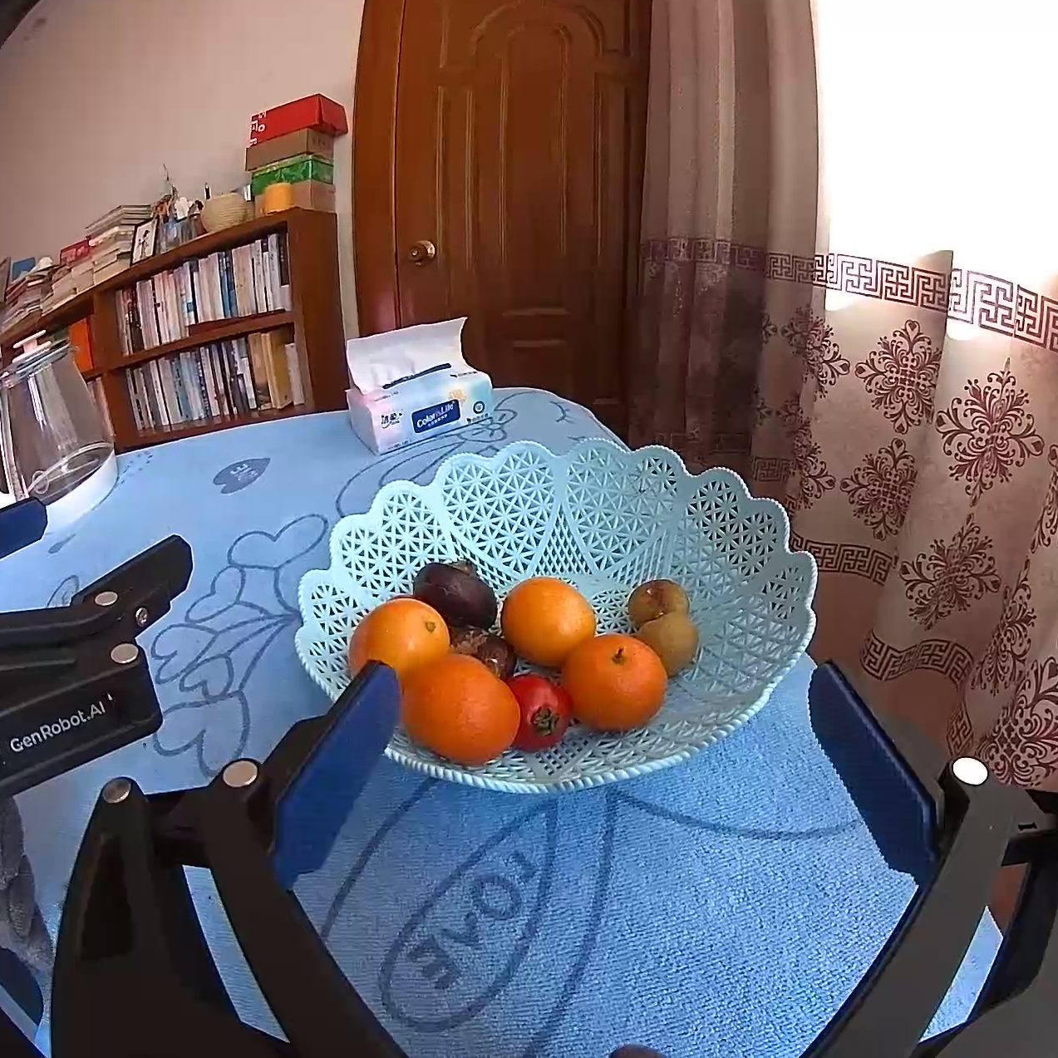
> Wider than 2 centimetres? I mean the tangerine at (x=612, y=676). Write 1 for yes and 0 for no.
1
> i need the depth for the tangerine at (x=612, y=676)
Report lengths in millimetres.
176 millimetres
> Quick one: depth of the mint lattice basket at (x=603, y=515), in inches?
11.6 inches
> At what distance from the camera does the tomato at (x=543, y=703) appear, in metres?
0.171 metres
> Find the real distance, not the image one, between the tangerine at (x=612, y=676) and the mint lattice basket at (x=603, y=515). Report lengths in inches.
5.2 inches
